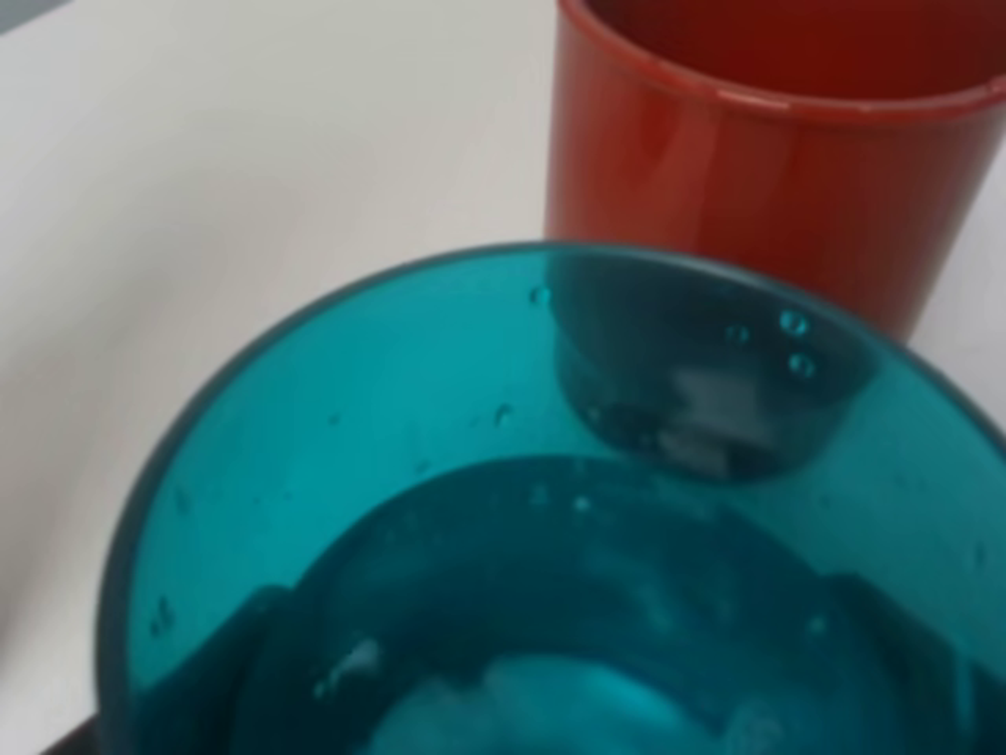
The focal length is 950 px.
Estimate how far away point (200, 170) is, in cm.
26.4
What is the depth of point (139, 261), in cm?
23.5
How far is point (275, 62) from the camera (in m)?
0.309
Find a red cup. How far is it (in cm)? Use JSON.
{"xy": [755, 175], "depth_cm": 14.1}
